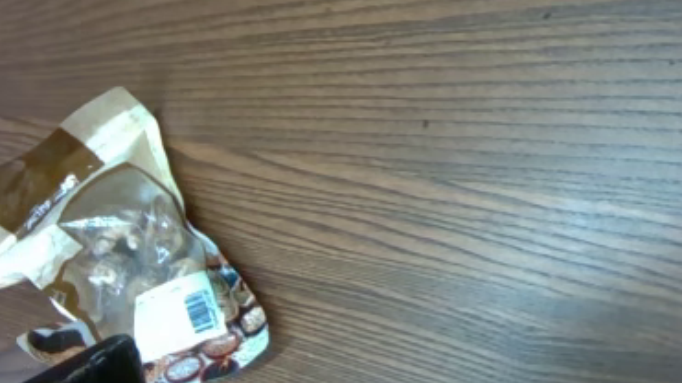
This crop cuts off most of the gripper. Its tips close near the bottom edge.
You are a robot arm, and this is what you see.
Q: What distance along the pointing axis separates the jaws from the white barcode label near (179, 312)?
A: The approach-axis offset between the TCP and the white barcode label near (179, 312) is 20.7 cm.
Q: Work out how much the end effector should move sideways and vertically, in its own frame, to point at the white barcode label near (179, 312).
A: In the end effector's frame, pointing the fingers straight at the white barcode label near (179, 312) calls for a shift of 14.9 cm left and 16.2 cm down.
